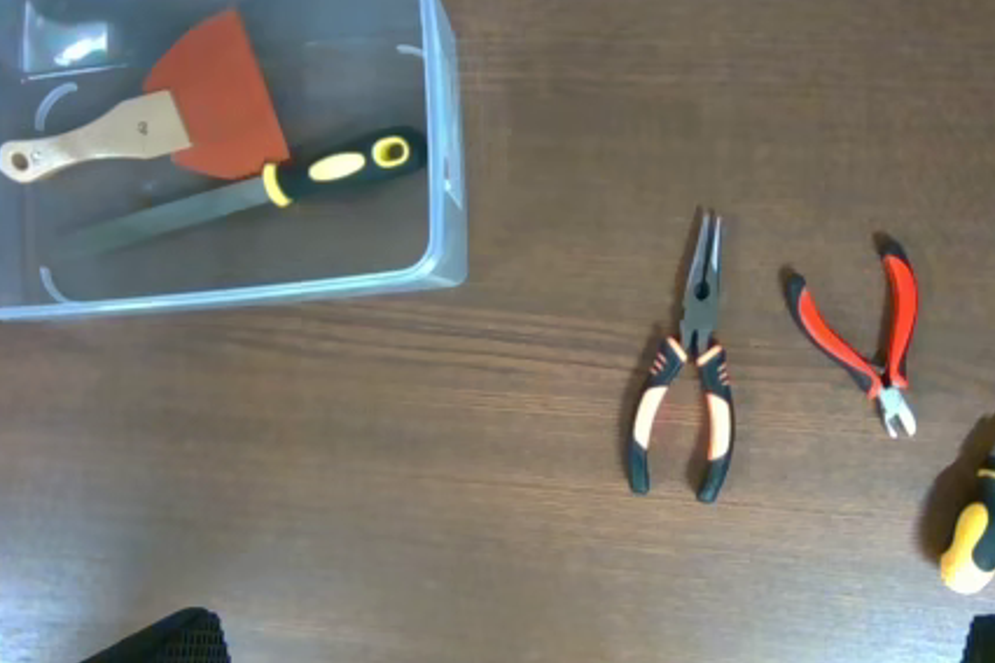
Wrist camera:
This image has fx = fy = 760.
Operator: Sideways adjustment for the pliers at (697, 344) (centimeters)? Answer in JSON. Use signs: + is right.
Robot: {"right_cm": 5.8}
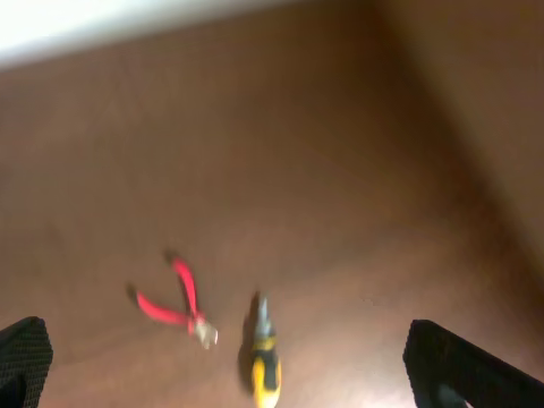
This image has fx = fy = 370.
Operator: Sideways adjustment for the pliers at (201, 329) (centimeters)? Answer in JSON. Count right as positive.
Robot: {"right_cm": -3.1}
